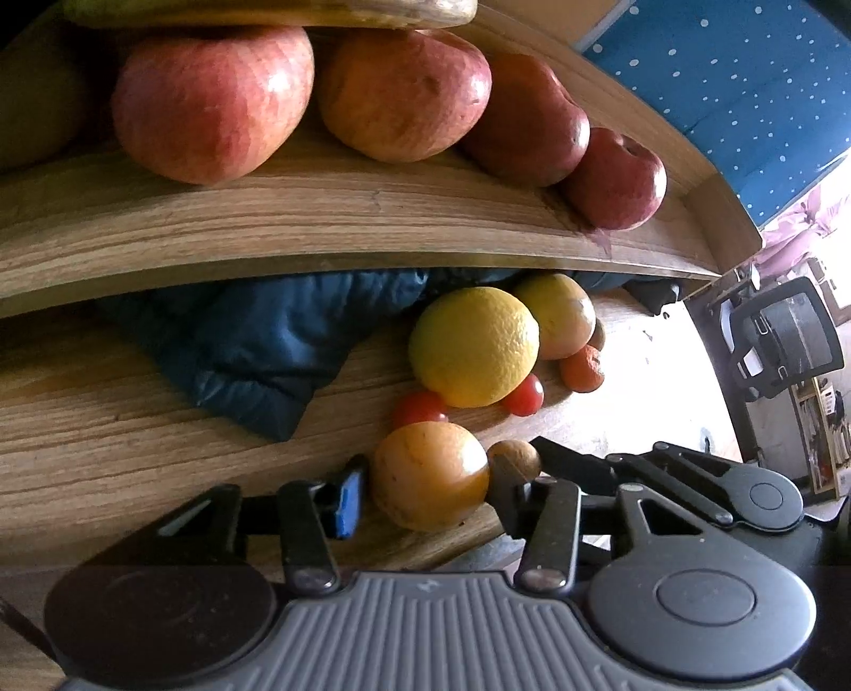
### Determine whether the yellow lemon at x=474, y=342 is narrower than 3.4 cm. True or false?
False.

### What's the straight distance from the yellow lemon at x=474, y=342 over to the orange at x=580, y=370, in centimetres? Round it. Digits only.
10

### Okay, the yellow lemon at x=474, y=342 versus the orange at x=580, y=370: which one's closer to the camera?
yellow lemon

